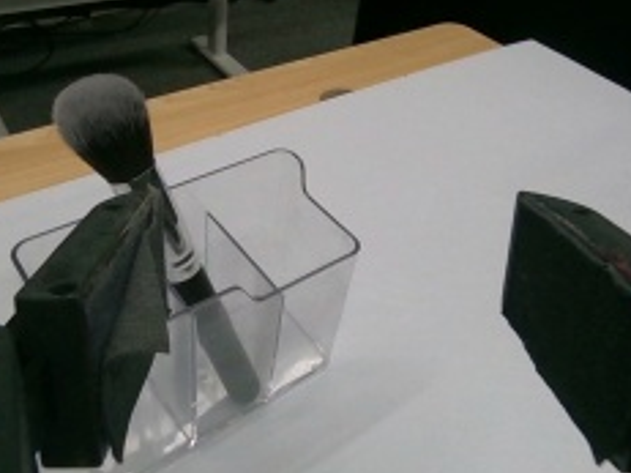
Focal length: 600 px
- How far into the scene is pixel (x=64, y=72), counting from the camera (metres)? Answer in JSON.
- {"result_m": 1.764}
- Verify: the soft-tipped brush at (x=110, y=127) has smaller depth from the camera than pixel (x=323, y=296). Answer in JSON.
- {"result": true}
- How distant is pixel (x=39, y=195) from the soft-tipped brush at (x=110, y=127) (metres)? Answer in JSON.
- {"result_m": 0.211}
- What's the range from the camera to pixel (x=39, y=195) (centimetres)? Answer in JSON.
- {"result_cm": 37.5}
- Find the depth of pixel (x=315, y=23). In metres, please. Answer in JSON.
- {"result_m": 2.206}
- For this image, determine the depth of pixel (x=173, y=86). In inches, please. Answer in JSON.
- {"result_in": 70.1}
